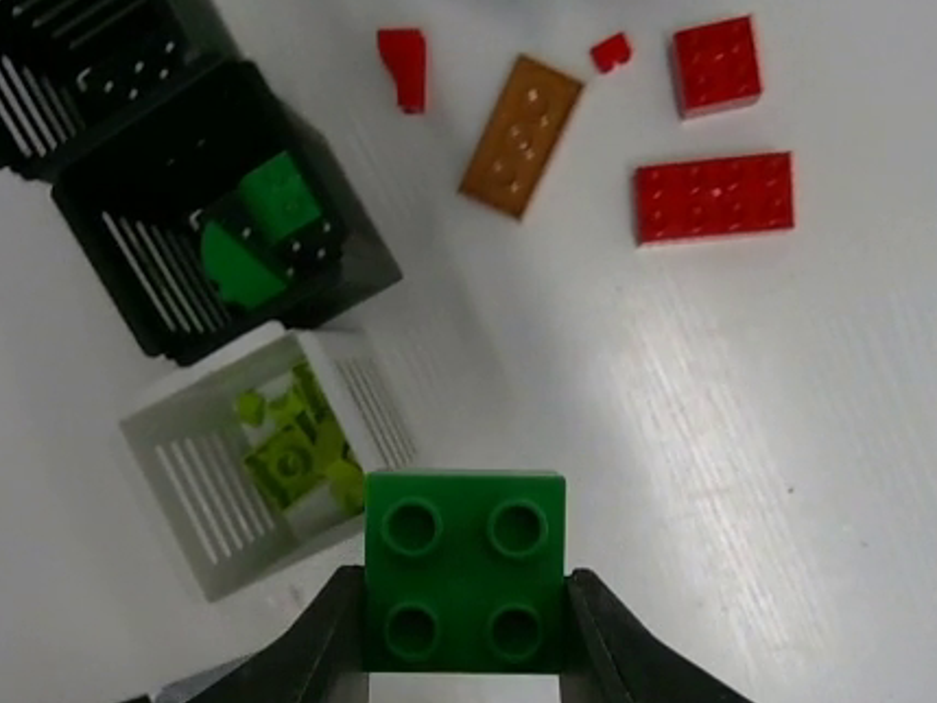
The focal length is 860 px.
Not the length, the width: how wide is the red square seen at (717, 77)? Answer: About 34 mm
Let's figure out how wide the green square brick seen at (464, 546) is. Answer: About 31 mm
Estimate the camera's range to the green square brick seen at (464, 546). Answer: About 137 mm
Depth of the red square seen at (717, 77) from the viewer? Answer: About 349 mm
